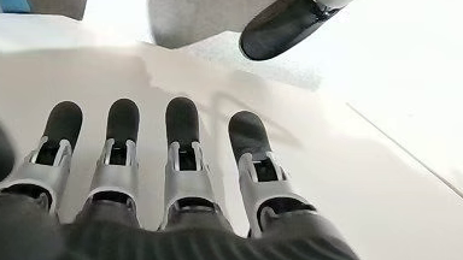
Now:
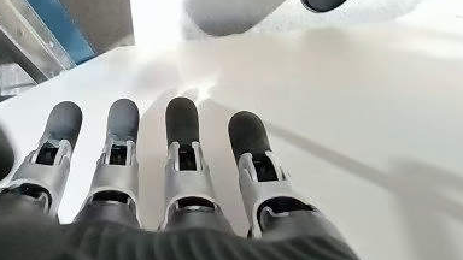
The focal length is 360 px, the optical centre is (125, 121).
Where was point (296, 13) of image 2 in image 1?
[229, 51]
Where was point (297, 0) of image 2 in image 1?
[235, 40]
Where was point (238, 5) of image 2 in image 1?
[185, 23]
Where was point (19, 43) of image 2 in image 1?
out of view
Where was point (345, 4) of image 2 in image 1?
[273, 59]
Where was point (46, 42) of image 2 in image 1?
out of view
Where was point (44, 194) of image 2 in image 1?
on the gripper
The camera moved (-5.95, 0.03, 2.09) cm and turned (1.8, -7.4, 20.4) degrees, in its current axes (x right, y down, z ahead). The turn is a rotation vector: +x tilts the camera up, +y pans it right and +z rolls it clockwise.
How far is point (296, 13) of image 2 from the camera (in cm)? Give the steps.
In image 1: (229, 51)
Lens distortion: small
Corrected for the turn = (229, 51) rotated by (-1.8, 7.4, -20.4) degrees = (249, 19)
Parallax in x = 249 − 296 = -47 px
Pixels from centre = 249 − 125 = 124 px
Depth = (focal length × move right − pixels from centre × move ahead) / parallax = (360 × (-5.95) − 124 × 2.09) / (-47) = (-2142 − 259.16) / (-47) = -2401.16 / (-47) = 51.1 cm
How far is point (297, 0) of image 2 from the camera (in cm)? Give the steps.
In image 1: (235, 40)
Lens distortion: small
Corrected for the turn = (235, 40) rotated by (-1.8, 7.4, -20.4) degrees = (251, 6)
Parallax in x = 251 − 297 = -46 px
Pixels from centre = 251 − 125 = 126 px
Depth = (focal length × move right − pixels from centre × move ahead) / parallax = (360 × (-5.95) − 126 × 2.09) / (-46) = (-2142 − 263.34) / (-46) = -2405.34 / (-46) = 52.3 cm
